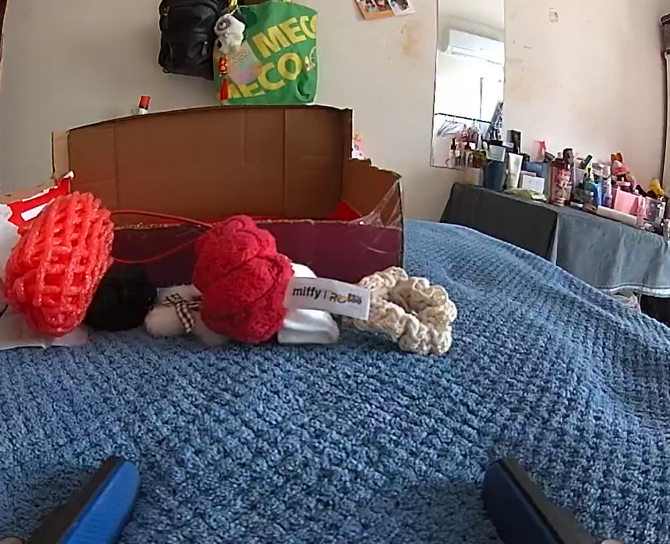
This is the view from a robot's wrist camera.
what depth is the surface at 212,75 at about 1248 millimeters
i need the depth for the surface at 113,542 about 70 millimeters
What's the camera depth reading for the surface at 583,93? about 1488 millimeters
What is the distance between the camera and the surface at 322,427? about 124 millimeters
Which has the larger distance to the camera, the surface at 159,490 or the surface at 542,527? the surface at 159,490
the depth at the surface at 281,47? about 1177 millimeters
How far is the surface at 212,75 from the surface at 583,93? about 1530 millimeters
